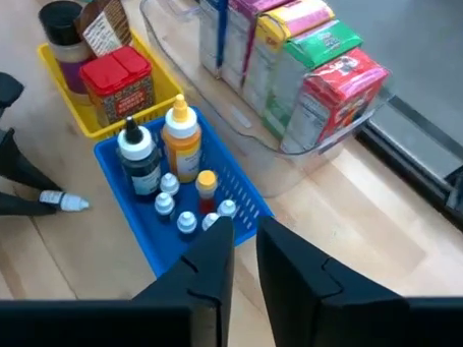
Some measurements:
If a pan meant to centre the brown packet seen at (103, 22) went the wrong way, which edge of the view would the brown packet seen at (103, 22) drift toward, right or left? Answer: left
A gripper sweeps horizontally across the image from the right edge to the left edge. Which does it pass first, the brown packet seen at (103, 22) or the orange-tipped bottle seen at (182, 129)? Answer: the orange-tipped bottle
